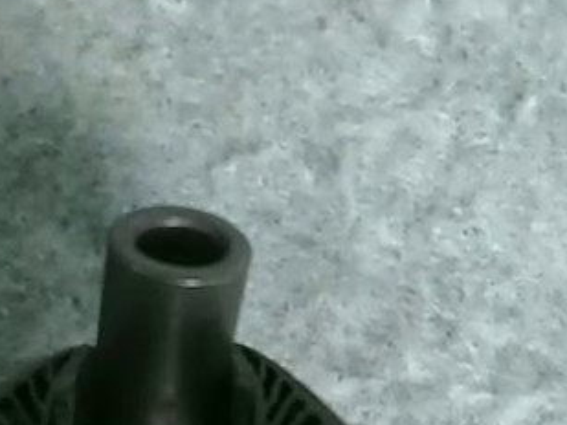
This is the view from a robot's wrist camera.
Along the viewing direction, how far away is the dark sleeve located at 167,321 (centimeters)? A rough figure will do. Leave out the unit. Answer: 11
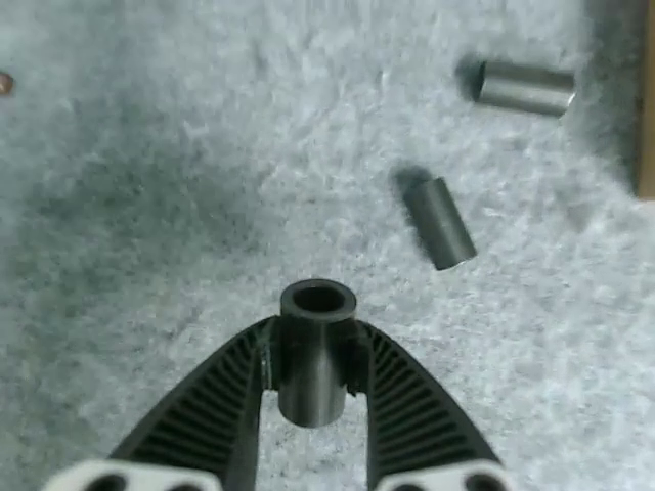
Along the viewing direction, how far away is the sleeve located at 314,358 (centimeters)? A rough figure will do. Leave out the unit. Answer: 11
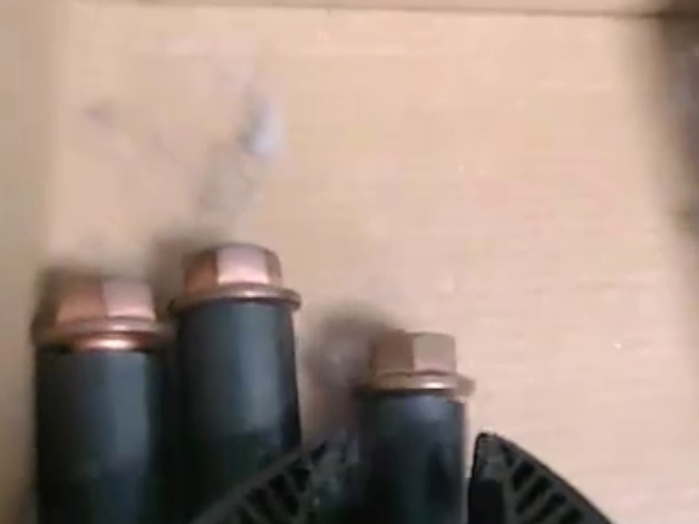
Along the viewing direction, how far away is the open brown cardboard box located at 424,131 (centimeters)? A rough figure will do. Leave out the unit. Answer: 17
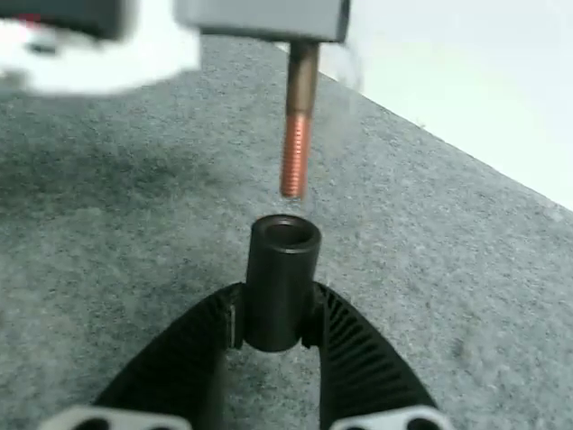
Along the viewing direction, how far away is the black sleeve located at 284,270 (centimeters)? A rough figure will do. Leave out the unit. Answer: 11
